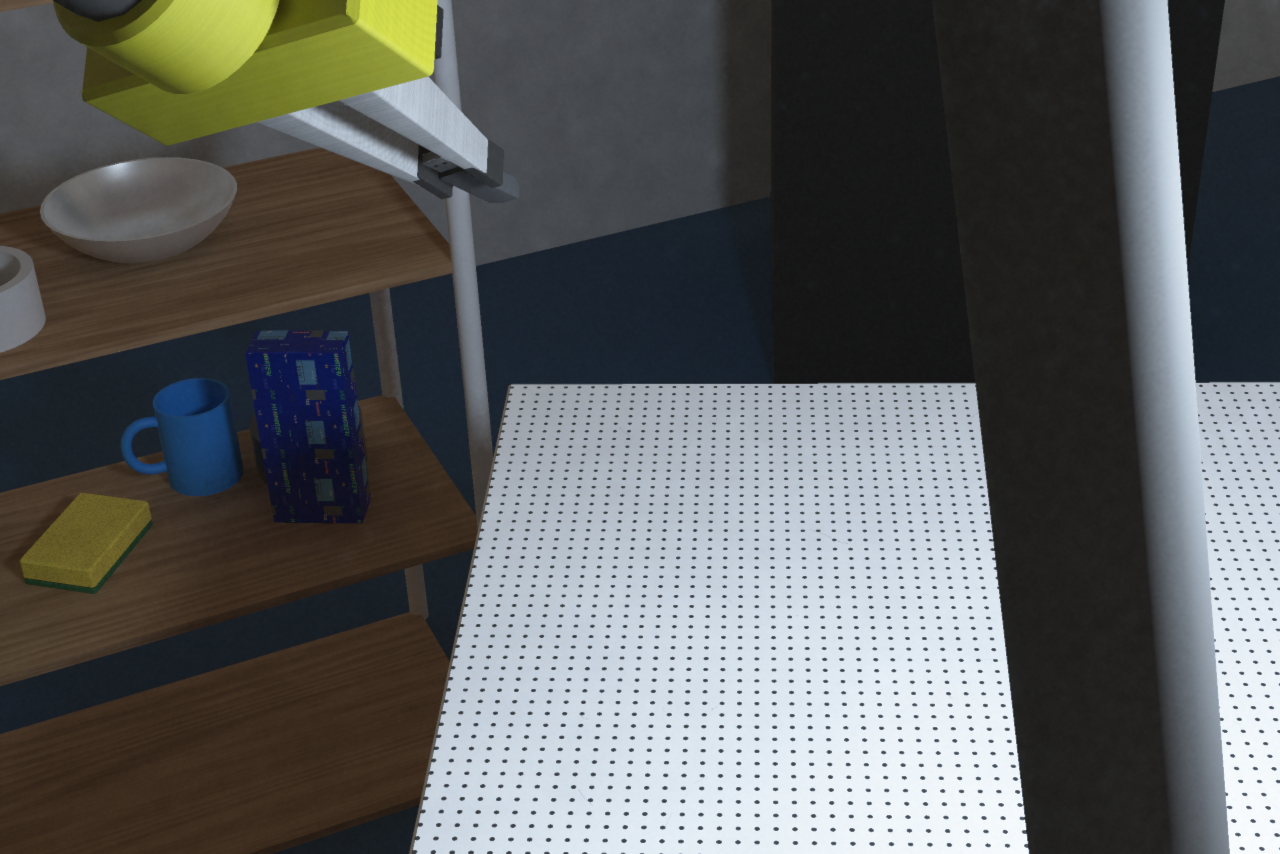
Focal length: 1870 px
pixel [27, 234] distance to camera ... 1.60 m
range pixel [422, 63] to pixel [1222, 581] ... 0.55 m
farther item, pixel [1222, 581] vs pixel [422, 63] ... pixel [1222, 581]
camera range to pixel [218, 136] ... 2.49 m
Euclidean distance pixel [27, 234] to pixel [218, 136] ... 0.91 m
